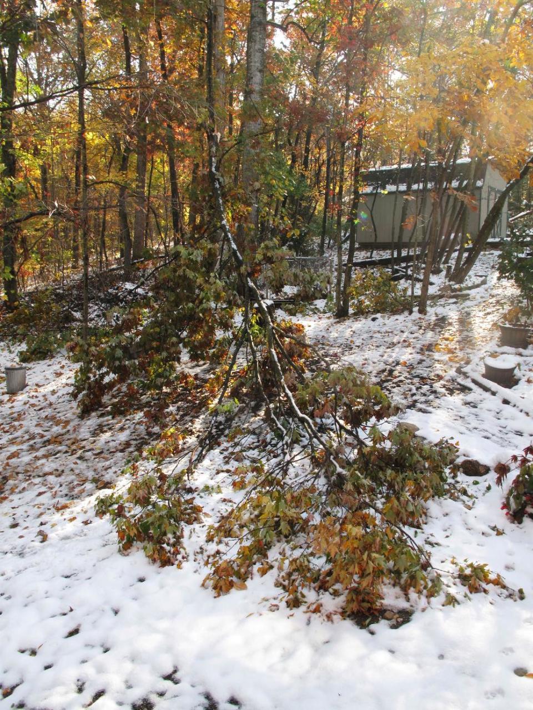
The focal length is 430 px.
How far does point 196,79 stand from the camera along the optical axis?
8.60 metres

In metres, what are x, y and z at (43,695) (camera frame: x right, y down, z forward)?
(-1.30, 1.99, 2.54)

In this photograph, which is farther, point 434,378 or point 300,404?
point 434,378

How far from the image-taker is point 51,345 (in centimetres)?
1075

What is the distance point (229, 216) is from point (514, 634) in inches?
214

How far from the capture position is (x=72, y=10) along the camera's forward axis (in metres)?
4.98

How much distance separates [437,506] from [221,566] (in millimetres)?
1870

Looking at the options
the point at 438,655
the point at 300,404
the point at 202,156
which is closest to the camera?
the point at 438,655

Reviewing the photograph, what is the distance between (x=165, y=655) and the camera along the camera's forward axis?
8.92 feet

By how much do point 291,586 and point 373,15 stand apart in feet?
38.2

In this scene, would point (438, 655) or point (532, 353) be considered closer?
point (438, 655)

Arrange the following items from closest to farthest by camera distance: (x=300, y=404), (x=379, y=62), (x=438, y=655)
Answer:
(x=438, y=655), (x=300, y=404), (x=379, y=62)

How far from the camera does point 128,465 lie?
508 centimetres

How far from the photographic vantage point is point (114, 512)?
3.68 meters

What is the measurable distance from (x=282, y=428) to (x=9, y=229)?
602cm

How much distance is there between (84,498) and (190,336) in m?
2.45

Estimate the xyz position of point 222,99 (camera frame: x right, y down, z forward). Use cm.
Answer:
(-78, -449, 763)

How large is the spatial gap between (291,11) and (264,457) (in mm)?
14171

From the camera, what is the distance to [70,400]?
7.71m

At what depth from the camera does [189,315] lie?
19.5ft

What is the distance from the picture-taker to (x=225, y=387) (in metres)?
4.60

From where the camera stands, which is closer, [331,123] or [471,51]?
[471,51]

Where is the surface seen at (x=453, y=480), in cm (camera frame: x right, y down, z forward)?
(171, 115, 397)
